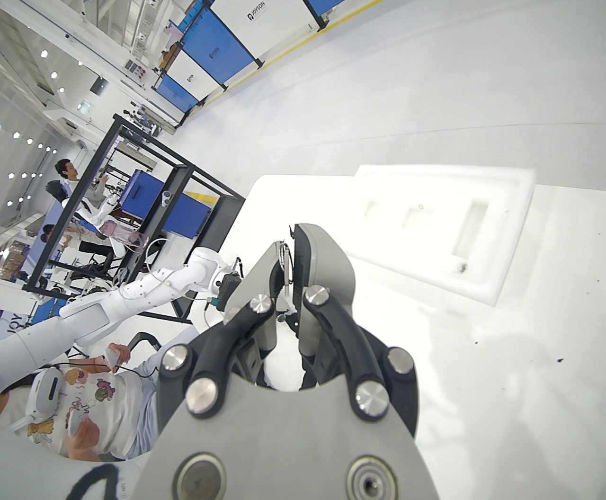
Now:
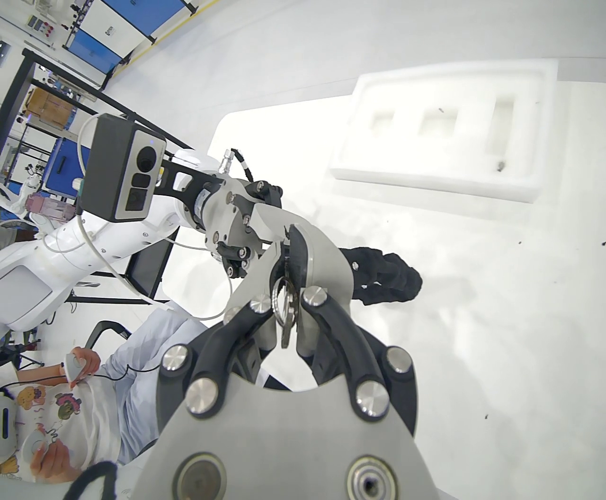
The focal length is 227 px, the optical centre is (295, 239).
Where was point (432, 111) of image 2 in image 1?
[414, 206]
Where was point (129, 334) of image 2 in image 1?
[159, 346]
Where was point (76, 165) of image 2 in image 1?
[147, 194]
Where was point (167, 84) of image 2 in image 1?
[232, 127]
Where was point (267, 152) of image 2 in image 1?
[286, 214]
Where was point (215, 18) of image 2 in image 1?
[277, 73]
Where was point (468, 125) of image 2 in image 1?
[442, 224]
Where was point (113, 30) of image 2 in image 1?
[194, 78]
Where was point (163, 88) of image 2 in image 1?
[227, 130]
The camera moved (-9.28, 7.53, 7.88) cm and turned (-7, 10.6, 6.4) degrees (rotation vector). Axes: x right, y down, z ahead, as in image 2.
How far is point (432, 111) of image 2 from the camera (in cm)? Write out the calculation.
In image 1: (414, 206)
Lens distortion: too large to triangulate
Depth ~ 35.0 cm
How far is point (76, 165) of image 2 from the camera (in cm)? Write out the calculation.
In image 1: (147, 194)
Lens distortion: too large to triangulate
Depth ~ 155.1 cm
